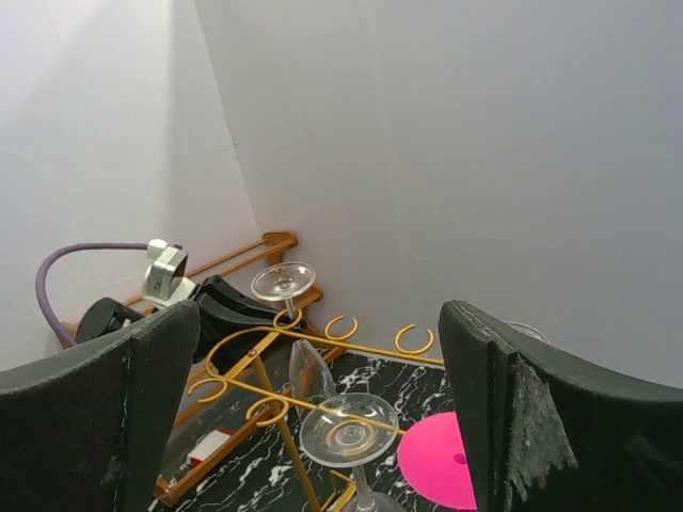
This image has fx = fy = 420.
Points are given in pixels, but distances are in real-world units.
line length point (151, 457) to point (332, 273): 86.1 cm.
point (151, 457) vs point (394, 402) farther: Point (394, 402).
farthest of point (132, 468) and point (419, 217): Point (419, 217).
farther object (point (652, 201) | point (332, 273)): Point (332, 273).
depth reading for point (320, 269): 98.4 cm.
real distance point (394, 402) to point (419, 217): 35.8 cm.
